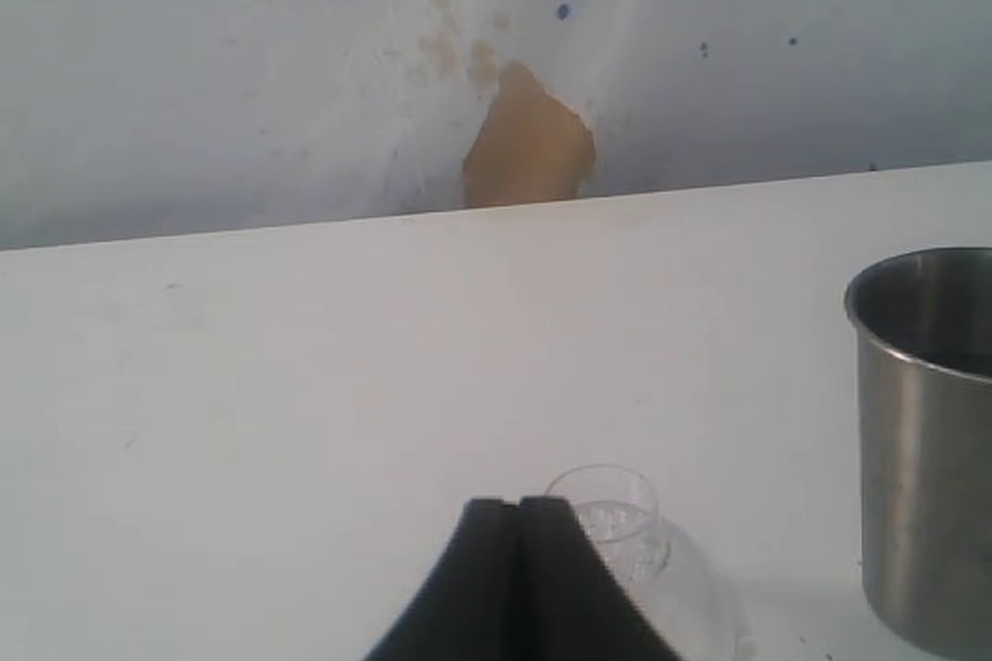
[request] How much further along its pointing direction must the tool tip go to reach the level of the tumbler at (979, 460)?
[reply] 5.5 in.
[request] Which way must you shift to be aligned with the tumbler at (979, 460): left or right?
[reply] Right.
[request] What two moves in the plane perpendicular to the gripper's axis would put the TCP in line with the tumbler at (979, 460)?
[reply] Right 5.5 in, then down 2.7 in.
